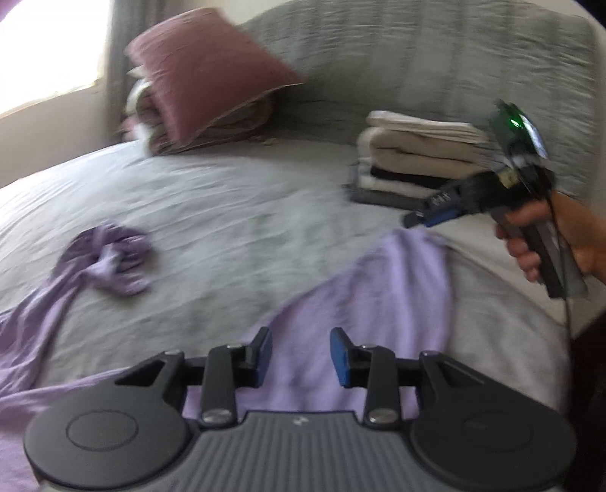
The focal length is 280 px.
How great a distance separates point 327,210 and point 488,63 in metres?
0.611

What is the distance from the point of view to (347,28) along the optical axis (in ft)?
2.321

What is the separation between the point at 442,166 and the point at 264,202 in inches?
11.42

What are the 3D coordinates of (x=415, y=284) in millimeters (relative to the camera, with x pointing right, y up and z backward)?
(117, -18, -272)

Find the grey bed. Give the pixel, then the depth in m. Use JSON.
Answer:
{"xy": [227, 197], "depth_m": 0.460}

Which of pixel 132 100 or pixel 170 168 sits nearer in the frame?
pixel 170 168

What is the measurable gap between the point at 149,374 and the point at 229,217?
0.339 metres

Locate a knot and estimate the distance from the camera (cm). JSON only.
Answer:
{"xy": [110, 261], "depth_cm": 24.6}

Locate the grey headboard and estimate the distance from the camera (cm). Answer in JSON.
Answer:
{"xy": [417, 57], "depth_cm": 57.8}

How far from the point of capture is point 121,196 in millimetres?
478

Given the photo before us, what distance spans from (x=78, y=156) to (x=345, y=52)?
6.977 ft

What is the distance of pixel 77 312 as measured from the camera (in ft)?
0.689

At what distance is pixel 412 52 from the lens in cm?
58.4

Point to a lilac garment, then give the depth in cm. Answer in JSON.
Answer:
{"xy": [379, 295], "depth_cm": 25.6}

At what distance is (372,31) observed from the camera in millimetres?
651

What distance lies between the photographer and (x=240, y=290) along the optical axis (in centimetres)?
25.6

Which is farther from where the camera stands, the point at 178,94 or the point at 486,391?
the point at 178,94

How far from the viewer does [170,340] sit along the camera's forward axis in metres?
0.199

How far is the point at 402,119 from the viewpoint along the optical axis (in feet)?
1.228

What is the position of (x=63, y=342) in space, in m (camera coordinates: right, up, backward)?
(-0.208, -0.066, -0.177)

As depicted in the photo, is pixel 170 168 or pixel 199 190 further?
pixel 170 168
